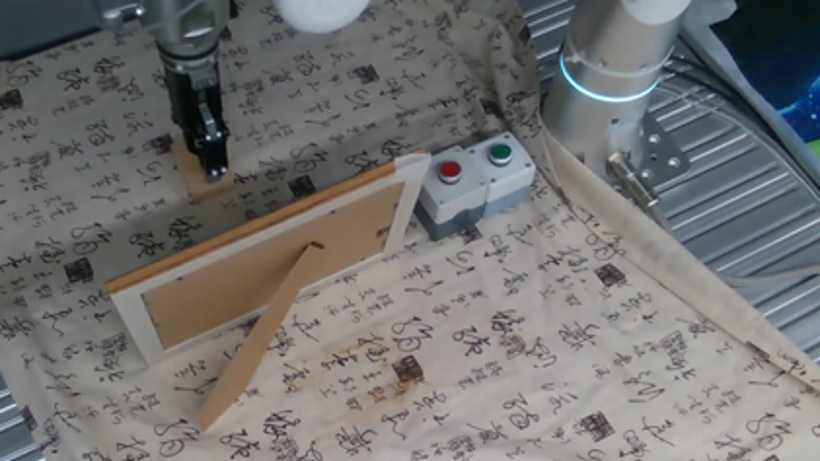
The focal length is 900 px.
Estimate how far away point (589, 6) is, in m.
1.004
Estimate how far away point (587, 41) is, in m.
1.030
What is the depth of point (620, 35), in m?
0.994
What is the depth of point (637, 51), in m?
1.010
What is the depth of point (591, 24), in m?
1.011
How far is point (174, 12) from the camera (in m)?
0.907
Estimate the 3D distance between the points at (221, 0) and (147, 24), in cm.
8.2
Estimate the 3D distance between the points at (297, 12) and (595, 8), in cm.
36.5
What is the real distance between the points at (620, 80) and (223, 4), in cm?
46.3
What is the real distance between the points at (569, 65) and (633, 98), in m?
0.087
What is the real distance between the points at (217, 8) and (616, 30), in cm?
43.3
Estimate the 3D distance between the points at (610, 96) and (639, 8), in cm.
14.1
